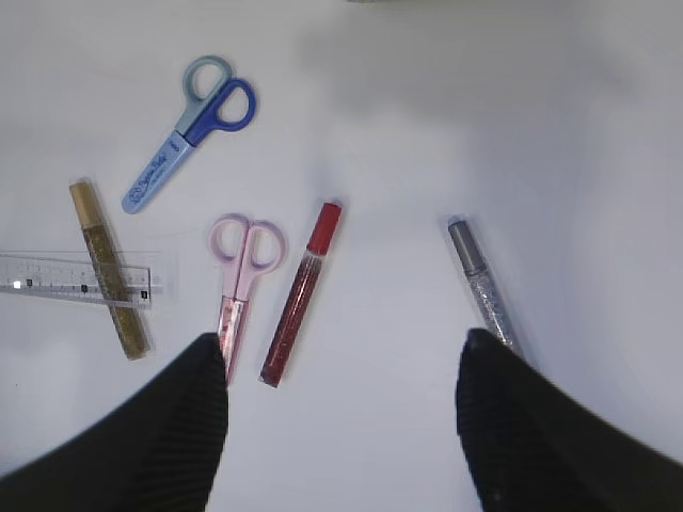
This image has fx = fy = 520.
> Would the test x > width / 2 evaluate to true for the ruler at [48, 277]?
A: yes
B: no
B
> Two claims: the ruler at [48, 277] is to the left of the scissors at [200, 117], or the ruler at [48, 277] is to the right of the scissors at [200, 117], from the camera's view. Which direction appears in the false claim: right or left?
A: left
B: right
B
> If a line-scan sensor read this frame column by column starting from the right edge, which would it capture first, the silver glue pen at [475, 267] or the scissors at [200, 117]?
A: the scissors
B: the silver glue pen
B
